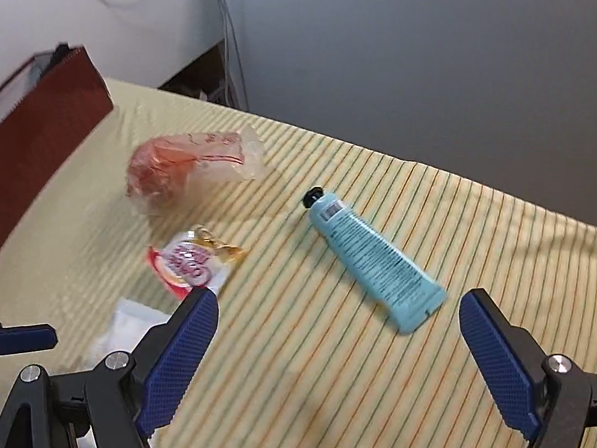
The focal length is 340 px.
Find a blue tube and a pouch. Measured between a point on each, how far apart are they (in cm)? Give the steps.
Blue tube: at (372, 259), depth: about 20.2 cm
Pouch: at (128, 329), depth: about 18.0 cm
Difference in the image plane: about 16.4 cm
Depth difference = 20.2 - 18.0 = 2.2 cm
Total distance = sqrt(difference in the image plane^2 + depth difference^2) = sqrt(16.4^2 + 2.2^2) = 16.5 cm
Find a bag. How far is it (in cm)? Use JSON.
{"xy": [181, 171], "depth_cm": 21.9}
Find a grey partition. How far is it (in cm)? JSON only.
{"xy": [447, 35], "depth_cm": 48.3}
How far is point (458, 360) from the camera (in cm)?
17.1
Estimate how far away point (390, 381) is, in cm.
16.7
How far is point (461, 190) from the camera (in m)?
0.24
